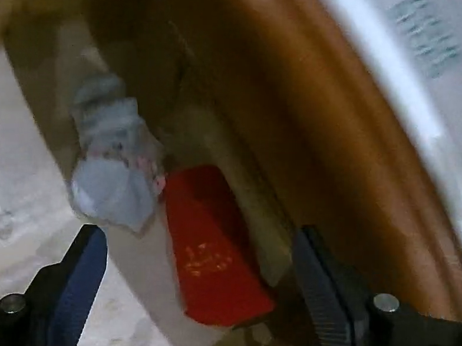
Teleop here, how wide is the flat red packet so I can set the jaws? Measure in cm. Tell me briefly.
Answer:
6.1 cm
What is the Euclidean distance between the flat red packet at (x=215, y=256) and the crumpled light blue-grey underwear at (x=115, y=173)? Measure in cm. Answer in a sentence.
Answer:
It's about 9.3 cm.
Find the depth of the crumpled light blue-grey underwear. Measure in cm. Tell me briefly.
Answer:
24.6 cm from the camera.
